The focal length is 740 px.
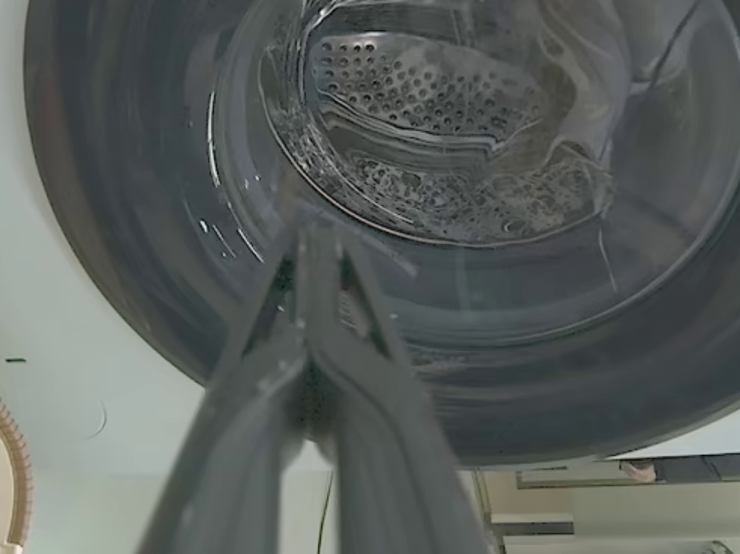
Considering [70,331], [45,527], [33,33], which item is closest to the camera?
[33,33]

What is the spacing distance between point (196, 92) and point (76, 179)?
88mm

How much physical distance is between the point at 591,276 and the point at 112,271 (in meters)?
0.307

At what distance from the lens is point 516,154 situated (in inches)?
18.44

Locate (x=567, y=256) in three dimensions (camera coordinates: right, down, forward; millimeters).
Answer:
(129, -14, 496)

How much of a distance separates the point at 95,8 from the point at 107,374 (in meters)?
0.298

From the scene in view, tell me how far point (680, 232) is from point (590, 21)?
0.449 feet

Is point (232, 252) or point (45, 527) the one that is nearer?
point (232, 252)

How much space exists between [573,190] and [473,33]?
4.71 inches

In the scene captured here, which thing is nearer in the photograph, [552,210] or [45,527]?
[552,210]

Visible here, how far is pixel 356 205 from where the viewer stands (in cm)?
50.0

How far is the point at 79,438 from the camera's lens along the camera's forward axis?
2.026ft

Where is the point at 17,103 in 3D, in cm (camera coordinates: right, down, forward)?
(-21.1, -10.4, 41.9)

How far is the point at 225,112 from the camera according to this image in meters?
0.425

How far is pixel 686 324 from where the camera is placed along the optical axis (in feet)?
1.526

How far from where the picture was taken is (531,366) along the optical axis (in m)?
0.518

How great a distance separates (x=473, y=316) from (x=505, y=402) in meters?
0.062

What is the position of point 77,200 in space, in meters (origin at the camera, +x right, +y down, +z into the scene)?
(-0.173, -0.045, 0.423)

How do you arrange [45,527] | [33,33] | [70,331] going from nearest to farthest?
[33,33]
[70,331]
[45,527]

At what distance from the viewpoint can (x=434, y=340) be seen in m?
0.531

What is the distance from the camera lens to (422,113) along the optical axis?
0.461m

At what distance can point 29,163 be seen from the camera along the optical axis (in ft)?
1.461
